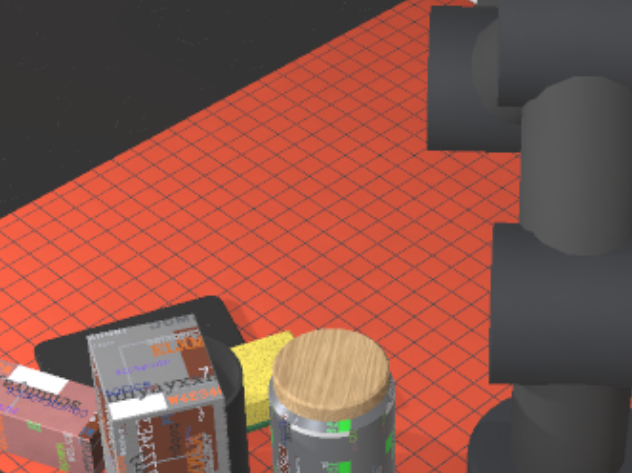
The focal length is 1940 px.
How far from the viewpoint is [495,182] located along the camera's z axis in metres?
1.63

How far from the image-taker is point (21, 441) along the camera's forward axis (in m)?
1.38

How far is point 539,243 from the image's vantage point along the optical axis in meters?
1.22

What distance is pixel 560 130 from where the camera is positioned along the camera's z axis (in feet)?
3.97

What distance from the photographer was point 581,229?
1207mm

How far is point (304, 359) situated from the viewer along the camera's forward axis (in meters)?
1.28

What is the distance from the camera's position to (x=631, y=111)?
3.982 ft
